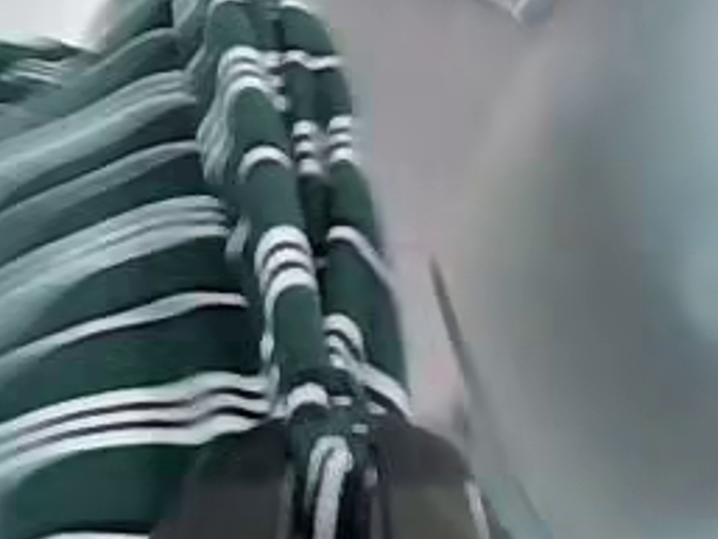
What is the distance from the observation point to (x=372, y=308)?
95 mm

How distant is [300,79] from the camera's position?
120 mm

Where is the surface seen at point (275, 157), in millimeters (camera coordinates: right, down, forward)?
(-11, -14, 108)

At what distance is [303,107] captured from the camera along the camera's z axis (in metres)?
0.12

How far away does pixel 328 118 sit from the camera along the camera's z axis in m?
0.11

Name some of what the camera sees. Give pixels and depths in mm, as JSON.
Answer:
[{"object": "striped hem", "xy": [255, 185], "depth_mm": 107}]

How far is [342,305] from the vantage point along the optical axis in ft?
0.31

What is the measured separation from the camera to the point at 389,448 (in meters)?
0.08

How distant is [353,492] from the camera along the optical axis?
7.9 cm

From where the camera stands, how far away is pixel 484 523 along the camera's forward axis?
0.07m

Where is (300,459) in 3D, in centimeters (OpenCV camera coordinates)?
(-0.6, 1.8, 7.8)
